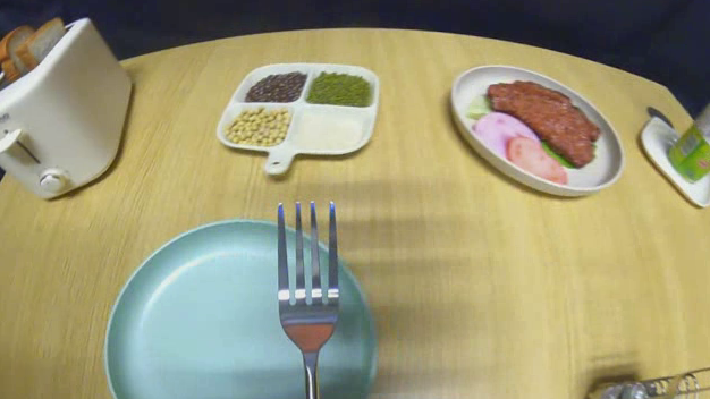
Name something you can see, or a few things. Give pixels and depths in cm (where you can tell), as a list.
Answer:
- round wooden table (488, 303): 27.8 cm
- steel fork (309, 320): 14.5 cm
- light blue plate (193, 348): 24.4 cm
- white toaster (51, 116): 25.0 cm
- dish (700, 192)

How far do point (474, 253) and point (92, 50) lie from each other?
471mm

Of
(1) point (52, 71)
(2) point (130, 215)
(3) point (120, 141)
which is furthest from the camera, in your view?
(3) point (120, 141)

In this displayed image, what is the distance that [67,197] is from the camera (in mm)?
352

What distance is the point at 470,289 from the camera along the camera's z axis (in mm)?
285

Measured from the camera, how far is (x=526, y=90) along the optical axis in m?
0.400

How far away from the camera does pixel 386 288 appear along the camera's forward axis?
288 mm

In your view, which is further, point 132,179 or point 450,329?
point 132,179

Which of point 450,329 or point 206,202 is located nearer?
point 450,329

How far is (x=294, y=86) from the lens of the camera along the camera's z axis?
0.425 metres

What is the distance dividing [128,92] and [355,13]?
359mm

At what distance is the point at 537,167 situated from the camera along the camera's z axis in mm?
340

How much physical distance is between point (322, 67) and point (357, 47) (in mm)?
94

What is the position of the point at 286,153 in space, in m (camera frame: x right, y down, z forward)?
(-0.064, -0.051, 0.348)

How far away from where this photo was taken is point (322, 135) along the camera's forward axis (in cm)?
37.5

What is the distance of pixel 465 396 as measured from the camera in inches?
9.25

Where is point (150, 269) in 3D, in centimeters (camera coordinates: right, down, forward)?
(-16.7, 5.9, 26.6)

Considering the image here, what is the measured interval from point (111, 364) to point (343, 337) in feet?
0.601
